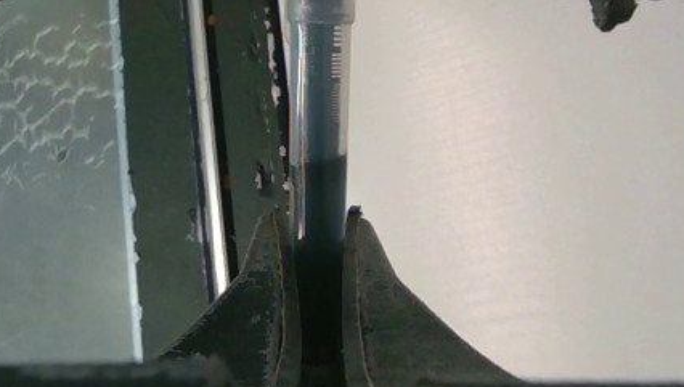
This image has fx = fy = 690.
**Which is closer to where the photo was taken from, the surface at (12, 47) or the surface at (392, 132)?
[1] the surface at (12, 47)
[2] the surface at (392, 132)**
[2]

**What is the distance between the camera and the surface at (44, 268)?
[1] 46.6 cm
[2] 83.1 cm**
[1]

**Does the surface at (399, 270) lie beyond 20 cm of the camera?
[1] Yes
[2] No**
[1]

